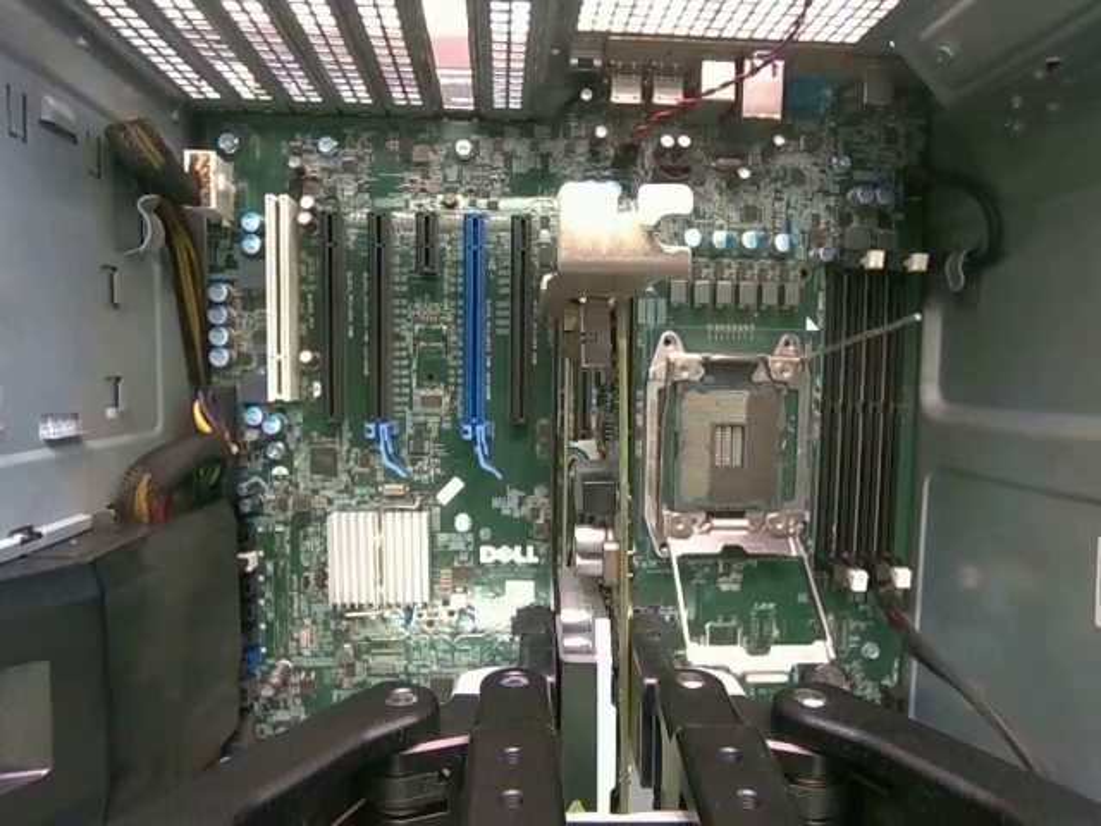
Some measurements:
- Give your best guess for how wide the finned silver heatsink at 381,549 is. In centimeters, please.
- My estimate is 4.3 cm.
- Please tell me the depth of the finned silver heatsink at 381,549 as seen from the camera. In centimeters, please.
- About 29.8 cm from the camera.
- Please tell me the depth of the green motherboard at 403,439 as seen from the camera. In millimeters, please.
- The green motherboard at 403,439 sits about 300 mm away.
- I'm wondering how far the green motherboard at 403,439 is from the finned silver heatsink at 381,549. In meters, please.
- Roughly 0.049 m in a straight line.
